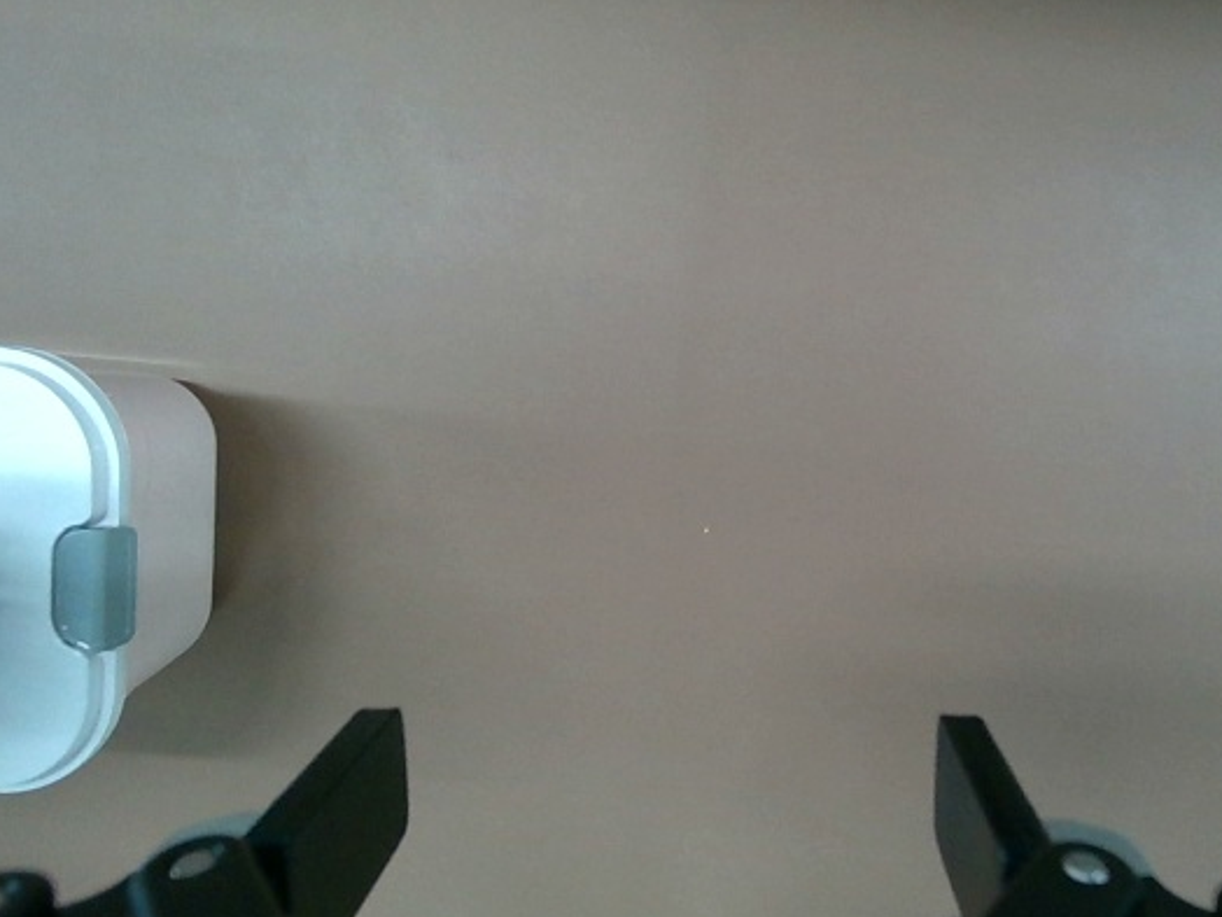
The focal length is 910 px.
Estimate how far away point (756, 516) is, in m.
0.615
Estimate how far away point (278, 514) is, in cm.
61.3
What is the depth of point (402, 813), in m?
0.172
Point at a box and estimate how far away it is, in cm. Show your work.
Location: (85, 547)
Opposite edges: (102, 374), (102, 743)
Size in pixels = 743 - 374 = 369 px
Physical size ~ 19.7 cm
Depth = focal length * physical size / size in pixels = 910 * 19.7 / 369 = 48.6 cm
